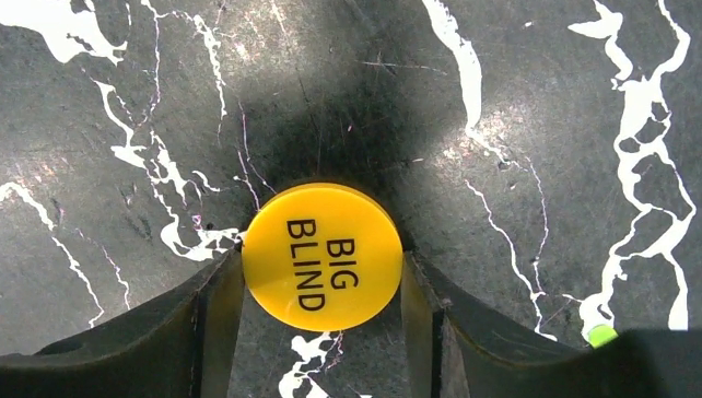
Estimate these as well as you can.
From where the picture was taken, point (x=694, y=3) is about 12 centimetres away.
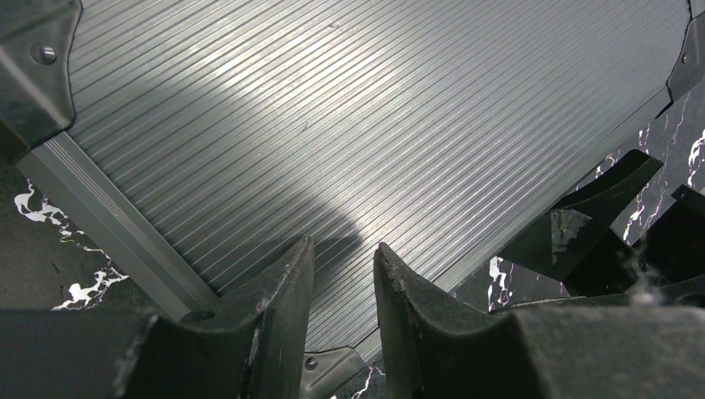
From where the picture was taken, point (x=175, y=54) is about 12 centimetres away.
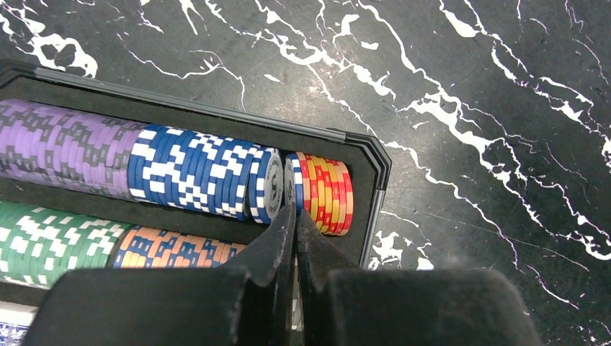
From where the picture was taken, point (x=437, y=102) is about 21 centimetres away.
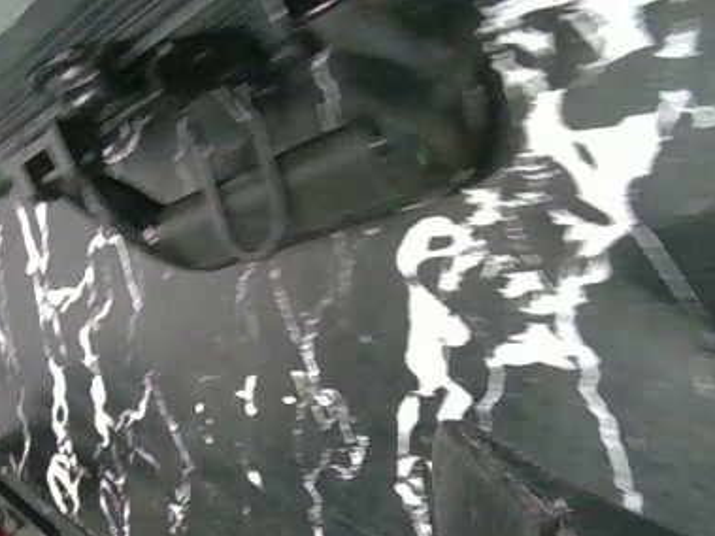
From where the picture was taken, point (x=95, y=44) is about 19 centimetres away.
